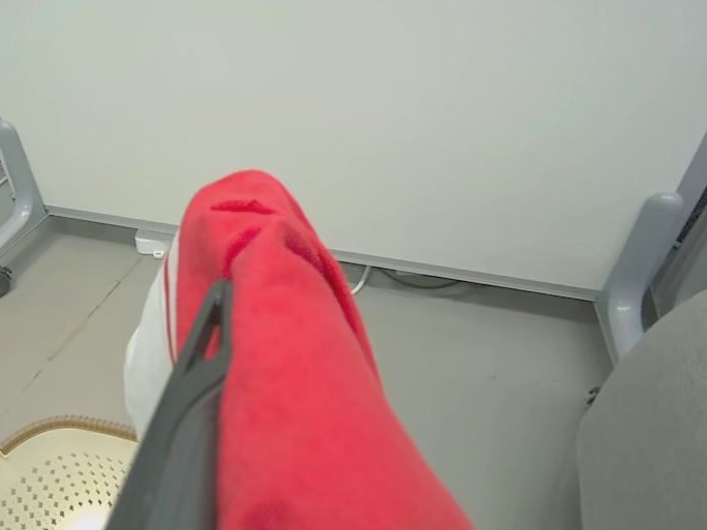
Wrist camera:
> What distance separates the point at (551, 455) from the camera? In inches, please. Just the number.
26.1
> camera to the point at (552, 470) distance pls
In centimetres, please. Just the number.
64.5
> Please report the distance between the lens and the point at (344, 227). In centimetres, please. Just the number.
77.8
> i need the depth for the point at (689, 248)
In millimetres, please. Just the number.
715
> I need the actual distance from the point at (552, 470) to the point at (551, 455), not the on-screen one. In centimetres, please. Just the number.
2.2
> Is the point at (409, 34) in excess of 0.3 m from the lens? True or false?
True.
